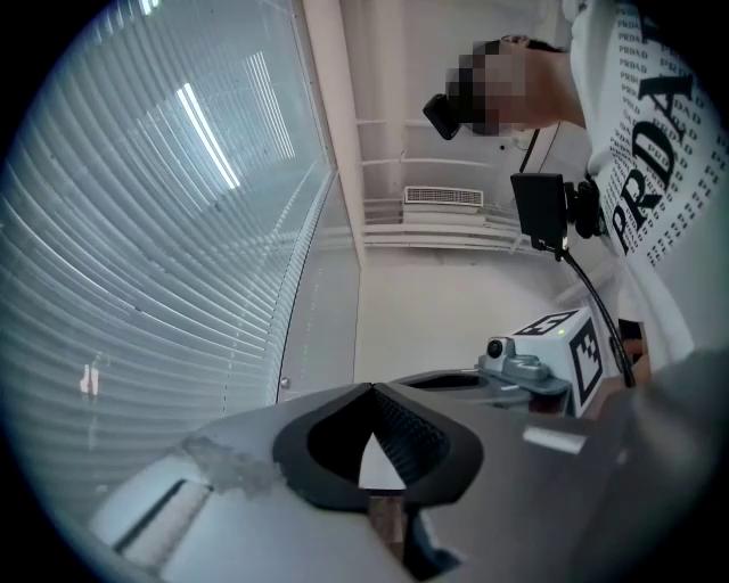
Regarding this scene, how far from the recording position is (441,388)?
0.134 m

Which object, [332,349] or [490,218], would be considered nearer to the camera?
[332,349]

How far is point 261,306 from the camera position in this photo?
1.310 feet

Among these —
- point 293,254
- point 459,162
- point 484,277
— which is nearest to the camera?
point 293,254

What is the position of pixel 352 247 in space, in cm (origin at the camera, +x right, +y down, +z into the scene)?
(-13.4, -43.6, 160.9)

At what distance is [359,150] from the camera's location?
1.443m

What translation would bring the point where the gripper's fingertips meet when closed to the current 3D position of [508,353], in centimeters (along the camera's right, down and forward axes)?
(12.2, 0.2, 1.6)

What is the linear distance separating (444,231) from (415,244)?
1.206 ft

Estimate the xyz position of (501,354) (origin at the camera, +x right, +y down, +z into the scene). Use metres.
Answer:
(0.125, 0.057, 0.130)

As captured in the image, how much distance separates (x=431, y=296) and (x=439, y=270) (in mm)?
416

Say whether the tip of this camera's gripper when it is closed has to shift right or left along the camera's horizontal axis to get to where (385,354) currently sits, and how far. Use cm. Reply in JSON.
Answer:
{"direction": "right", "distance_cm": 19.2}

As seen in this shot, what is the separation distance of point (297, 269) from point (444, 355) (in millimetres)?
1739

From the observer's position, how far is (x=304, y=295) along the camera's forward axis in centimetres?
64.0

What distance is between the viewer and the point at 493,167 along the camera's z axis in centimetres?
141.9

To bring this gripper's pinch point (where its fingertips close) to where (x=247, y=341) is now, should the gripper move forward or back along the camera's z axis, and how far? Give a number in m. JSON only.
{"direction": "forward", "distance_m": 0.233}

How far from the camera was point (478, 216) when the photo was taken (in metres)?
1.713

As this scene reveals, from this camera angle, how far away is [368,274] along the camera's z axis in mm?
2171

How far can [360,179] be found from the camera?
1.668 meters

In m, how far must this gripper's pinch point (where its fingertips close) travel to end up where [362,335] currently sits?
1.789

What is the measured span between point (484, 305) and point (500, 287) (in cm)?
44.0

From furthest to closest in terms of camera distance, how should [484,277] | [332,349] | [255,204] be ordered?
[484,277]
[332,349]
[255,204]

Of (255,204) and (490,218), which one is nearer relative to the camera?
(255,204)

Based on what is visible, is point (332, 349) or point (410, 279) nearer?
point (332, 349)

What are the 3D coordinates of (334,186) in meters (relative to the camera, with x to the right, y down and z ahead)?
(-0.195, -0.647, 0.930)

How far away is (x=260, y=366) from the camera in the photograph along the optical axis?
0.374m

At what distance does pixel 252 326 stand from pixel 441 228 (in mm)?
1947

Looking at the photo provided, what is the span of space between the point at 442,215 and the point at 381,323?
1.392m
